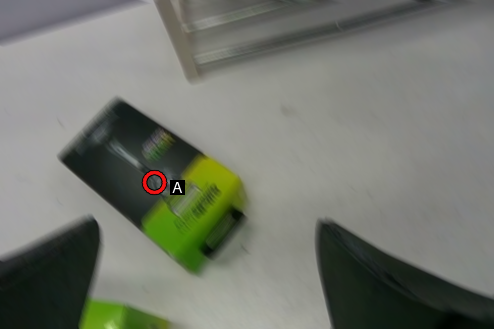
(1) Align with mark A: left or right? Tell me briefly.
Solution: To center on mark A, the arm must translate left.
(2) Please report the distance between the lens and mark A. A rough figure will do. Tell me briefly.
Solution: Seen from the camera, mark A lies at a depth of 39 centimetres.
